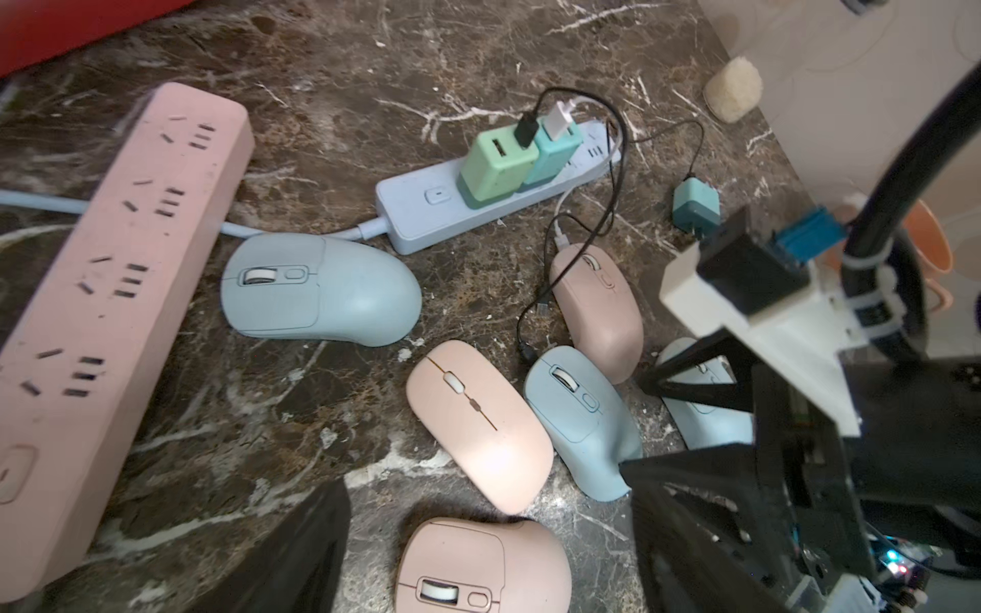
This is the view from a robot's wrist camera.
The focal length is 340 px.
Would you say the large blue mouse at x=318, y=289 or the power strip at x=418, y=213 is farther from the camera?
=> power strip
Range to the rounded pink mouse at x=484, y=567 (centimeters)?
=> 18.2
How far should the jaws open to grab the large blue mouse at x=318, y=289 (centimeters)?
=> 5.5
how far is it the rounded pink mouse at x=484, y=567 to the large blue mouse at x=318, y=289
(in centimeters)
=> 16.6
